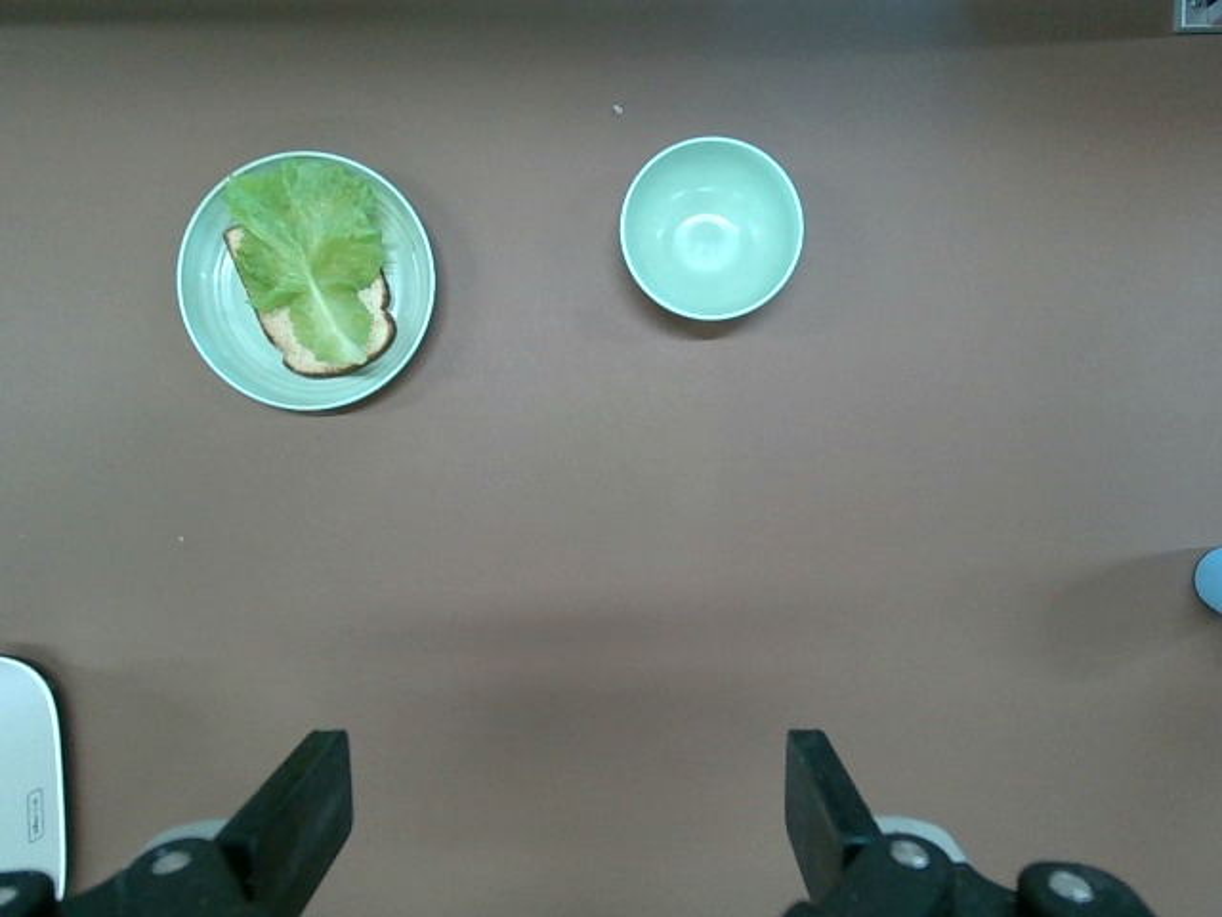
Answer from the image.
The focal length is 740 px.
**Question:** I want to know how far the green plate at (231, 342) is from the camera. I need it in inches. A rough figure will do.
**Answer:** 23 in

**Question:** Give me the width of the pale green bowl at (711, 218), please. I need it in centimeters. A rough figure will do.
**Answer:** 13 cm

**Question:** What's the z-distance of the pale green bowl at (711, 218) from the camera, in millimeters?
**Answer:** 584 mm

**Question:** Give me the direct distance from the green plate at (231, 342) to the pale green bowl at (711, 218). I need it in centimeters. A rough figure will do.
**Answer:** 39 cm

